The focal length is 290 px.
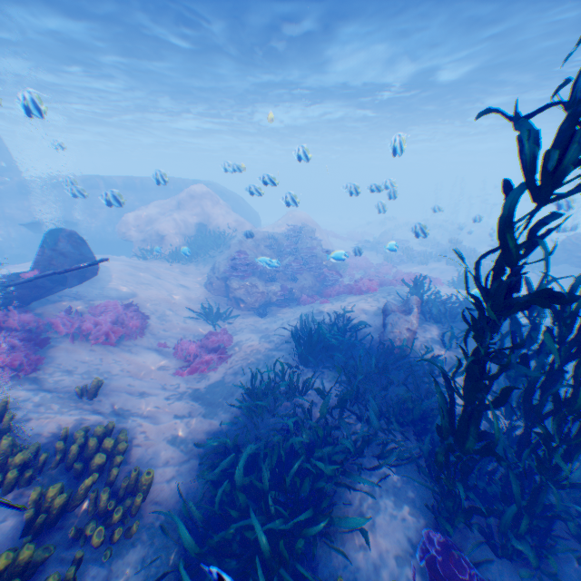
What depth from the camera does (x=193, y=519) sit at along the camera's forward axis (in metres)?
5.00

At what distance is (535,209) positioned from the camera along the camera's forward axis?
302 centimetres

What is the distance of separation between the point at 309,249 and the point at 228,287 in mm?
5501

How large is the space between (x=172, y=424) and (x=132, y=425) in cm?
86

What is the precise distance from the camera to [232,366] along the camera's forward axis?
30.6 feet

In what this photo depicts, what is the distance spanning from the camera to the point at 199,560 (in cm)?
445

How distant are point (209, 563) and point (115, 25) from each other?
19.9m

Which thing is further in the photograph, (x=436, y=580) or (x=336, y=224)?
(x=336, y=224)

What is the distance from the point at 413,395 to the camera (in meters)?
7.52

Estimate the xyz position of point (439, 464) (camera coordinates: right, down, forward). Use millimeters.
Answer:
(2163, 2518, 4207)

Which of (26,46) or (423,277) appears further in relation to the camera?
(26,46)

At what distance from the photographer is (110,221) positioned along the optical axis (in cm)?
2272

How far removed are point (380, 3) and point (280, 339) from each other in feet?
45.8

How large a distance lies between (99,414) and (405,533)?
634cm

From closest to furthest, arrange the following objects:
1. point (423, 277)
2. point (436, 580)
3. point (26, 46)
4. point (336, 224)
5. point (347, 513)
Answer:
point (436, 580)
point (347, 513)
point (423, 277)
point (26, 46)
point (336, 224)

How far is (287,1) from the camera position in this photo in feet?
38.1

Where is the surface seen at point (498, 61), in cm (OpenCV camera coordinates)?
(1202, -1323, 1677)

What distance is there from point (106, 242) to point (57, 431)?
2098 cm

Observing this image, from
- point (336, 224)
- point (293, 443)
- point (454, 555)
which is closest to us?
point (454, 555)

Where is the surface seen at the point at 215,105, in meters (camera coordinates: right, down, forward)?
(-6.68, -16.48, 25.92)

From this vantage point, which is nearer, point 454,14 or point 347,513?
point 347,513

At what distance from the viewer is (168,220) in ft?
62.4

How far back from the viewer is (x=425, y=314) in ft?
36.9
